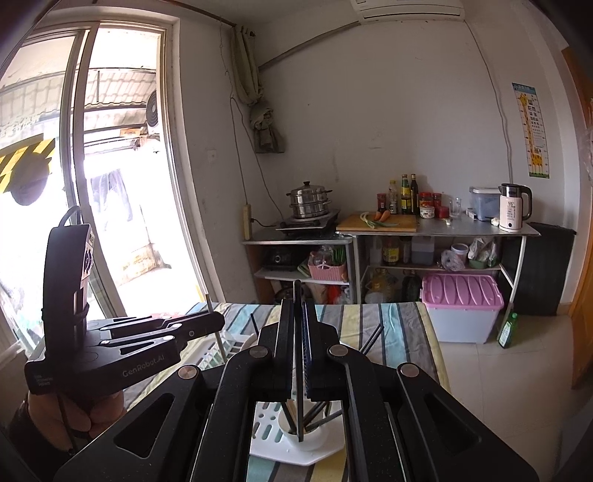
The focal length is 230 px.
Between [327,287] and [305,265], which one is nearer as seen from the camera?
[305,265]

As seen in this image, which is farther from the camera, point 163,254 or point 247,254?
point 163,254

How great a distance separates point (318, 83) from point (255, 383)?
5.850ft

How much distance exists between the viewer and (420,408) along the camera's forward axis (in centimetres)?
4.6

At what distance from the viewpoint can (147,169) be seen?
8.119 ft

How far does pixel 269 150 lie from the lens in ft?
5.276

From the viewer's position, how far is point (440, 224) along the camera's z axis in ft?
3.443

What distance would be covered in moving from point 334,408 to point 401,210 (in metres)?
1.342

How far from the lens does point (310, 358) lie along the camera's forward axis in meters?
0.076

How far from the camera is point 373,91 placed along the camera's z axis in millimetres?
1204

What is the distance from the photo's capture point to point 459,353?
3.217 ft

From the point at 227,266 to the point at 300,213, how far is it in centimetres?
56.2

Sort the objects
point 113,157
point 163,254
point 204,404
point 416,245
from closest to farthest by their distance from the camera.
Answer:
point 204,404, point 416,245, point 113,157, point 163,254

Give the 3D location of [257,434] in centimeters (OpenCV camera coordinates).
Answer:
(-6.1, 30.2, 27.6)

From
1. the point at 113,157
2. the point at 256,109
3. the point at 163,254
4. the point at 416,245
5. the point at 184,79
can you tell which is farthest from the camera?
the point at 163,254

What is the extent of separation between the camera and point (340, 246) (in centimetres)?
132.0

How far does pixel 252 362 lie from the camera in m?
0.071

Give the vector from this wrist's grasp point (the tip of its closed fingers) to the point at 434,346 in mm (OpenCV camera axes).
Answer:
(295, 170, 257)

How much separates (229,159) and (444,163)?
1391 millimetres

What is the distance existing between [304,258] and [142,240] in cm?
308.0

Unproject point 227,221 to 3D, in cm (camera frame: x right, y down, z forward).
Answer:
(-41.8, -16.9, 136.4)

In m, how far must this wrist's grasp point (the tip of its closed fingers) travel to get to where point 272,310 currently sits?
0.531

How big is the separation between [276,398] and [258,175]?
1.652 meters

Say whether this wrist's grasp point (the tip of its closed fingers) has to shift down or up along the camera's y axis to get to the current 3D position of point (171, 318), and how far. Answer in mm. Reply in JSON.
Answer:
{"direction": "down", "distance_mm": 23}

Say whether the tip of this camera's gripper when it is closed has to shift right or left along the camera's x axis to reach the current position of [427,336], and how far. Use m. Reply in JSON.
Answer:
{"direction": "right", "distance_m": 0.293}

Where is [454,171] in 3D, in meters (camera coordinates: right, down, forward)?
(1.024, -0.493, 1.139)

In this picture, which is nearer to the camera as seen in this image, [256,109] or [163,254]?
[256,109]
